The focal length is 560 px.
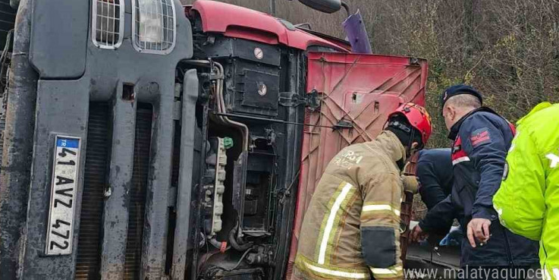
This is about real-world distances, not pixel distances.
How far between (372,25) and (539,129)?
56.1 ft

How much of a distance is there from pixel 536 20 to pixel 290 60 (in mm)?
10064

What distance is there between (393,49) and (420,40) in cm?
245

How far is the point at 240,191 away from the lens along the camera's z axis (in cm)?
330

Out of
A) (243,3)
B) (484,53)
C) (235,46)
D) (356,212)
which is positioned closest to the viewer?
(356,212)

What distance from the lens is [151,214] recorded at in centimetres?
293

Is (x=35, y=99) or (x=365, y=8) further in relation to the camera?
(x=365, y=8)

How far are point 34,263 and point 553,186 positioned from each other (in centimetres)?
225

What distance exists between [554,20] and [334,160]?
1038cm

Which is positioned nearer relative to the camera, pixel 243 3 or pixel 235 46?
pixel 235 46

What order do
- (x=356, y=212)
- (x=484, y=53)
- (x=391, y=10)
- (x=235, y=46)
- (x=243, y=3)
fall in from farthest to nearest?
(x=243, y=3)
(x=391, y=10)
(x=484, y=53)
(x=235, y=46)
(x=356, y=212)

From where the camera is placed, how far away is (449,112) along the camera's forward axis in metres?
3.37

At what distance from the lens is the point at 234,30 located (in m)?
3.35

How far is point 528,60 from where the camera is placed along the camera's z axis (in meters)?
11.3

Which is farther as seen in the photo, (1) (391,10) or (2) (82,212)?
(1) (391,10)

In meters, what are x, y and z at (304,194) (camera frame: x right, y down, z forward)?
(0.16, 0.35, 3.61)

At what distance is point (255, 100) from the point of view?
340 centimetres

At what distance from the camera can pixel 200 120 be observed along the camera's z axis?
3274 mm

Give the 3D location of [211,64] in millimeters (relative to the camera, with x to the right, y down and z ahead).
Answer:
(-396, -436, 3218)

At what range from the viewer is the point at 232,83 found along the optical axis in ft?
10.8

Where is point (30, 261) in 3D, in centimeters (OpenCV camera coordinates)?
(-116, 57, 259)

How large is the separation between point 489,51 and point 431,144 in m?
3.04

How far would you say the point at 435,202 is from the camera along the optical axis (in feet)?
12.6
